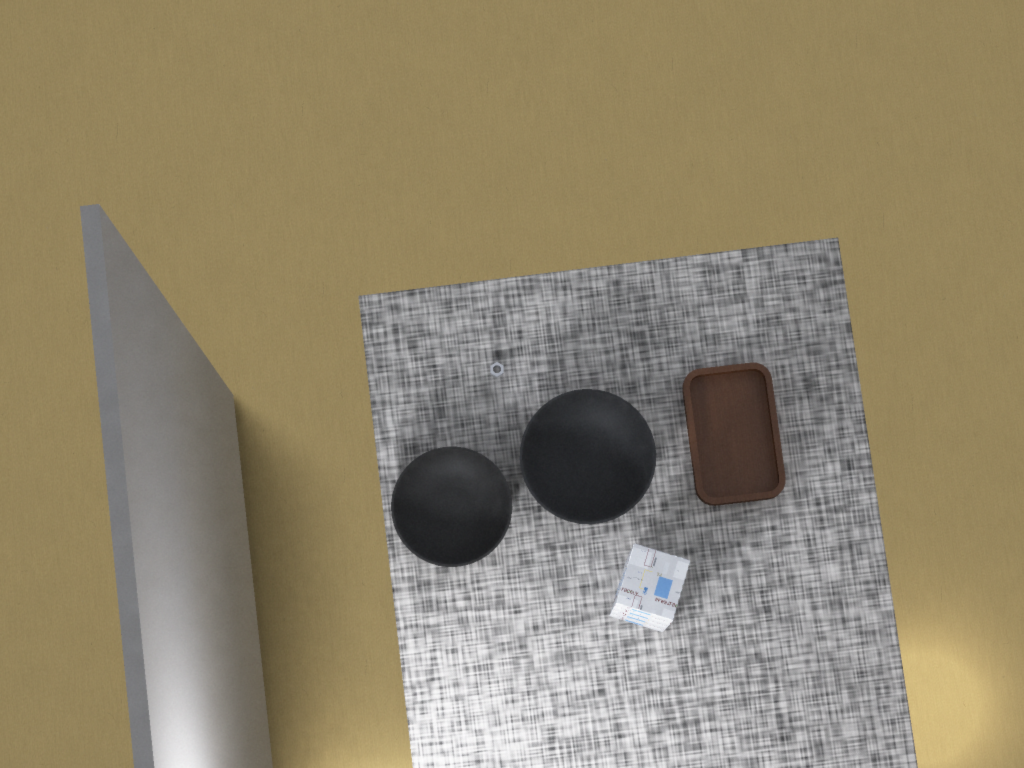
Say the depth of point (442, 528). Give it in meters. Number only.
2.99
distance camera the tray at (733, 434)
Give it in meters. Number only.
3.01
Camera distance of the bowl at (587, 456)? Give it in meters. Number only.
3.01
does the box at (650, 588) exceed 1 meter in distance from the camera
Yes.
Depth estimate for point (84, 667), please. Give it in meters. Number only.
3.62
